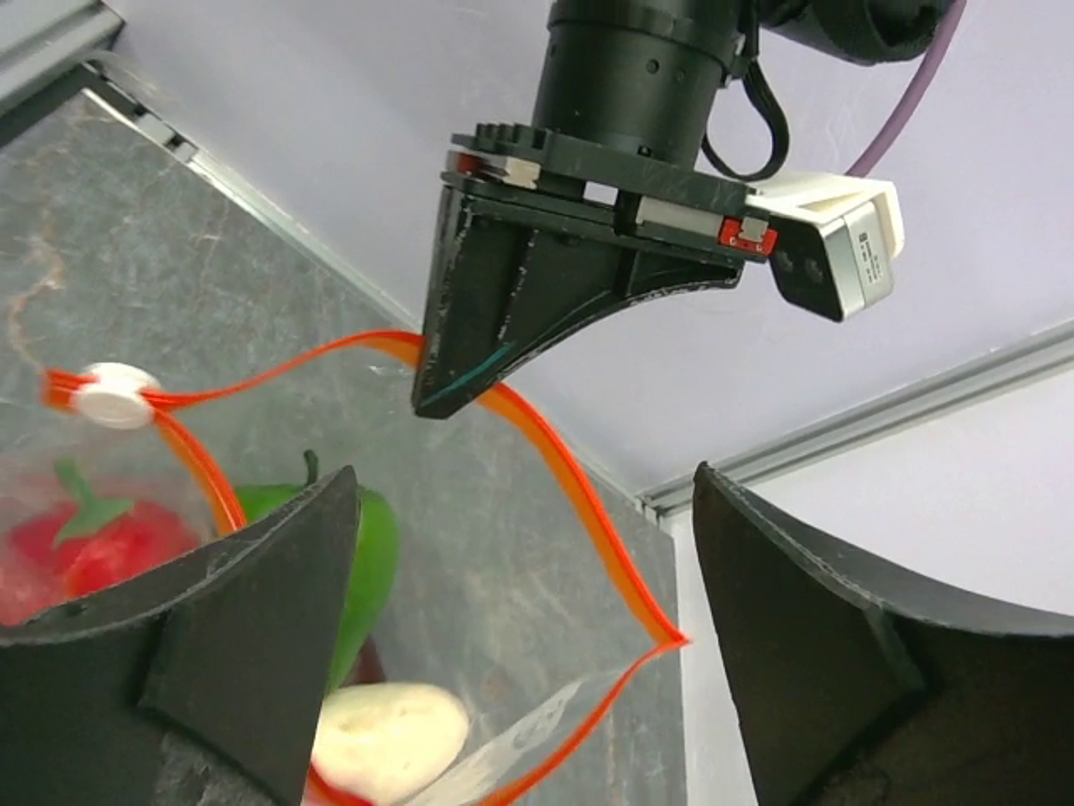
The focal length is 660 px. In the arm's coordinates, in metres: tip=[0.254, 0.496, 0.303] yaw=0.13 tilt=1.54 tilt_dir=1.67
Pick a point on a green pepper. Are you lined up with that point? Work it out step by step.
Green pepper: at (375, 563)
Spot straight below the gripper: (53, 705)
Offset right in the picture ≈ 0.050 m
Offset up in the picture ≈ 0.039 m
Picture right, in the arm's axes = (cos(yaw), sin(yaw)) = (cos(0.13), sin(0.13)) = (0.992, 0.130)
Picture up, in the arm's axes = (-sin(yaw), cos(yaw)) = (-0.130, 0.992)
Move = offset right × picture right + offset up × picture up = 0.050 × (0.992, 0.130) + 0.039 × (-0.130, 0.992) = (0.045, 0.045) m
Goal = tip + move = (0.254, 0.496) + (0.045, 0.045) = (0.299, 0.541) m
Distance to move = √(0.045² + 0.045²) = 0.064 m
Lined up (within 0.02 m)? 0.064 ≥ 0.02, so no
